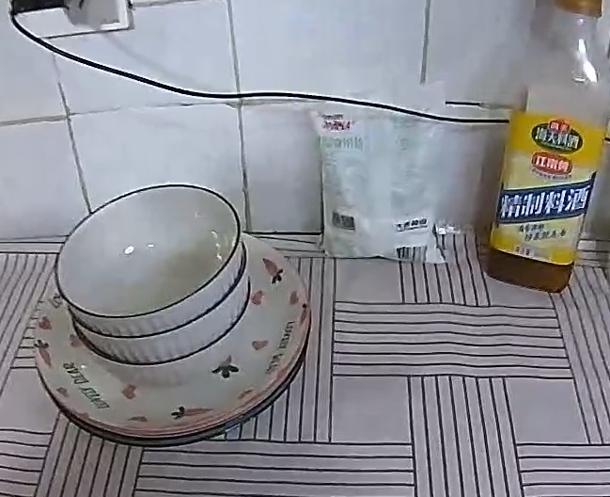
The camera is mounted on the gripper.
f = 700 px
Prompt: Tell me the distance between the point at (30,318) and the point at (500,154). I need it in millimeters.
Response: 430 mm

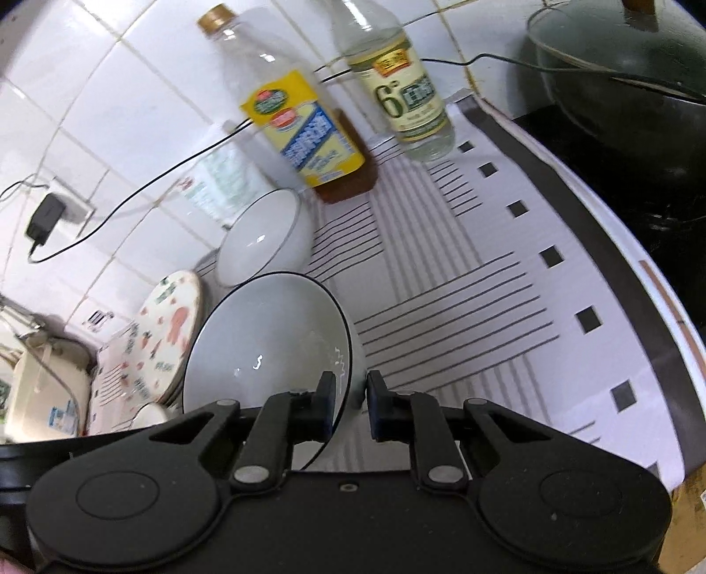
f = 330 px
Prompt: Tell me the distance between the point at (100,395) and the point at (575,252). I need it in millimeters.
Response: 821 mm

